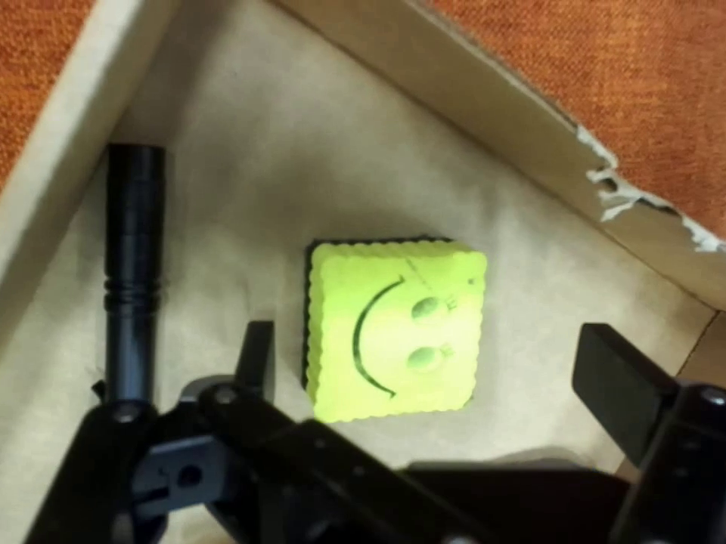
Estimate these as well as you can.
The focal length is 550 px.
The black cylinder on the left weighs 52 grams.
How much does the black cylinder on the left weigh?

The black cylinder on the left weighs 52 grams.

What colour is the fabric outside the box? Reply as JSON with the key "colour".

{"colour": "orange"}

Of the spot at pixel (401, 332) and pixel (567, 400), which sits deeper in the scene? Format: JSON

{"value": "pixel (567, 400)"}

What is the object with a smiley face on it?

A square sponge-like block

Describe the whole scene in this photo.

A black gripper reaches into an open cardboard box that holds a bright yellow-green square with a smiling face and a slim black cylinder. One edge of the box is torn, and an orange woven fabric is visible outside it.

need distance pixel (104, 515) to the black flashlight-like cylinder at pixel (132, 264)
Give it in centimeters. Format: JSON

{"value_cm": 8.4}

